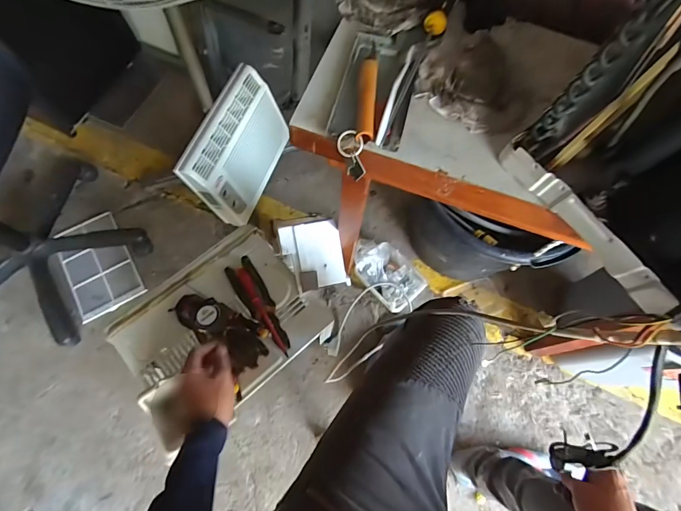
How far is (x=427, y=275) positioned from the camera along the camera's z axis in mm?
1149

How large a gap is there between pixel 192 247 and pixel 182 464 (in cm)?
84.5

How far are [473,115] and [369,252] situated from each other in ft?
2.07

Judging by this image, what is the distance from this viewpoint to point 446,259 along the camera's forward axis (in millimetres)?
1036

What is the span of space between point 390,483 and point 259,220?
907 mm

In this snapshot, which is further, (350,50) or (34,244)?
(34,244)

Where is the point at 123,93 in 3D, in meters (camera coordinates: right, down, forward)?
(-0.805, -0.600, 1.314)

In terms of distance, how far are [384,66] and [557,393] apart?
3.420ft

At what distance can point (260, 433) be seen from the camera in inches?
38.45

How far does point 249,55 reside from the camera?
1182 mm

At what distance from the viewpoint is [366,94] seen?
17.23 inches

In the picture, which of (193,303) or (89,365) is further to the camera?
(89,365)

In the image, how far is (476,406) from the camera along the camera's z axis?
1.02 m

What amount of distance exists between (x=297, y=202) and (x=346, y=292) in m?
0.37

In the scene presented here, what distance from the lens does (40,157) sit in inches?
48.85

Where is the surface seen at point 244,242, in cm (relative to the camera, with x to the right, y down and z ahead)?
(-23.7, -3.2, 87.3)

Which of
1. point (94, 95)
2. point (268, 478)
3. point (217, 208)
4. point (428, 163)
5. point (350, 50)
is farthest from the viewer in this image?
point (94, 95)

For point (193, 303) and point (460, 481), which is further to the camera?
point (460, 481)

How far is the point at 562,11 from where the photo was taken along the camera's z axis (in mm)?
522

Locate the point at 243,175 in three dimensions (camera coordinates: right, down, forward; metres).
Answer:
(-0.299, -0.244, 1.094)

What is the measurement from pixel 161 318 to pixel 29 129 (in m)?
1.02

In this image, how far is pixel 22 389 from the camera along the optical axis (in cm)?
100.3

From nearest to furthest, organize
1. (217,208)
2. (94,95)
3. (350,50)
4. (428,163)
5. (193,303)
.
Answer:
(428,163)
(350,50)
(193,303)
(217,208)
(94,95)
